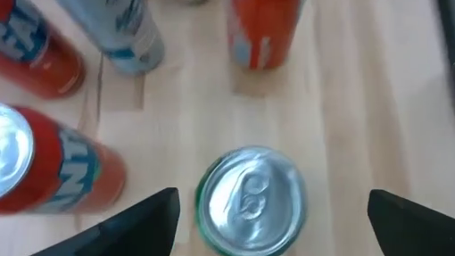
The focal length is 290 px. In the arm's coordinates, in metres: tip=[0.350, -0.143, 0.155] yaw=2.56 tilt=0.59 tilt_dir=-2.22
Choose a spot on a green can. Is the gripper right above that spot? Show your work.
Green can: pixel (251, 202)
Going straight down, the gripper lands at: (265, 206)
Gap right in the picture ≈ -0.007 m
Gap up in the picture ≈ 0.002 m
Picture right, in the arm's axes = (cos(yaw), sin(yaw)) = (cos(2.56), sin(2.56)) = (-0.836, 0.549)
Picture up, in the arm's axes = (-sin(yaw), cos(yaw)) = (-0.549, -0.836)
Move = gap right · picture right + gap up · picture up = -0.007 · (-0.836, 0.549) + 0.002 · (-0.549, -0.836) = (0.005, -0.006) m
New position = tip + move = (0.350, -0.143) + (0.005, -0.006) = (0.355, -0.149) m
Distance to move = √(0.005² + (-0.006)²) = 0.008 m
Lined up (within 0.02 m)? 0.008 < 0.02, so yes
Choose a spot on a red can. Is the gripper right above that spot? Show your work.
Red can: pixel (15, 174)
Going straight down, the gripper lands at: (265, 206)
Gap right in the picture ≈ -0.130 m
Gap up in the picture ≈ 0.016 m
Picture right, in the arm's axes = (cos(yaw), sin(yaw)) = (cos(2.56), sin(2.56)) = (-0.836, 0.549)
Picture up, in the arm's axes = (-sin(yaw), cos(yaw)) = (-0.549, -0.836)
Move = gap right · picture right + gap up · picture up = -0.130 · (-0.836, 0.549) + 0.016 · (-0.549, -0.836) = (0.100, -0.085) m
New position = tip + move = (0.350, -0.143) + (0.100, -0.085) = (0.450, -0.228) m
Distance to move = √(0.100² + (-0.085)²) = 0.131 m
Lined up (within 0.02 m)? 0.131 ≥ 0.02, so no
